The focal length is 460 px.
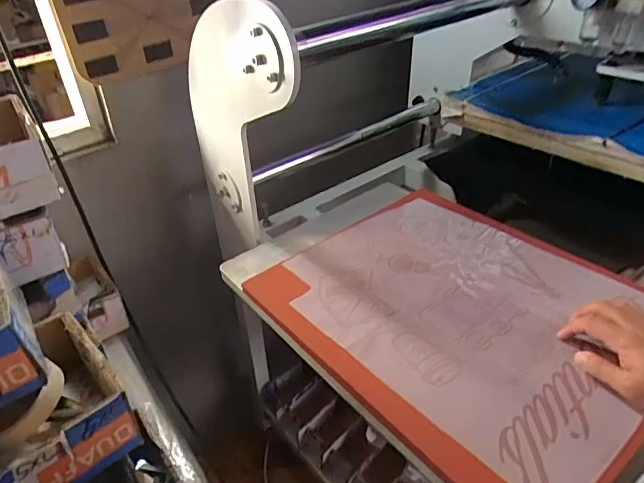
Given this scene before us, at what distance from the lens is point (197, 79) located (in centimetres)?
74.9

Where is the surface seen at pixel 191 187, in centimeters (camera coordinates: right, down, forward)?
(-28.3, -11.7, 97.4)

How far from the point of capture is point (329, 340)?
1.905ft

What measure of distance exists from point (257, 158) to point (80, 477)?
0.875 metres

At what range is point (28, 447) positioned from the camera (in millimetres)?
411

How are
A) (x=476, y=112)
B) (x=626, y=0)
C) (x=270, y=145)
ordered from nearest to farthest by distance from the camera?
(x=626, y=0)
(x=476, y=112)
(x=270, y=145)

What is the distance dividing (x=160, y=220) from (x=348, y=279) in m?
0.501

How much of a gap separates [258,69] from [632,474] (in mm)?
586

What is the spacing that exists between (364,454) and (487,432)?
2.252 ft

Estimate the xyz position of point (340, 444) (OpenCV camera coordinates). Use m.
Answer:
(0.041, 0.480, 1.090)

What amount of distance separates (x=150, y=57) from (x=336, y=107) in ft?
1.487

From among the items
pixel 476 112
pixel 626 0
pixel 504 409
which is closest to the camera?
pixel 504 409

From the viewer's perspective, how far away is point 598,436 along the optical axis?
47.4 centimetres

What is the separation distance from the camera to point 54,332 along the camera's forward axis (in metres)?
0.469

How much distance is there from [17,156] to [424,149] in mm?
1016

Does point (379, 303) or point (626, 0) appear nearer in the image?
point (379, 303)

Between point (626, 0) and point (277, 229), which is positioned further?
point (277, 229)

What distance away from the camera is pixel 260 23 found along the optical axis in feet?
1.797

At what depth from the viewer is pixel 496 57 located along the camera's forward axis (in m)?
1.024

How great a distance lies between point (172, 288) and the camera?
3.586 feet

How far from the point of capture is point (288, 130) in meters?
1.078

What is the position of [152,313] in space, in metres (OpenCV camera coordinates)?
(-0.421, 0.178, 1.100)

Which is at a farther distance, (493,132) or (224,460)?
(224,460)
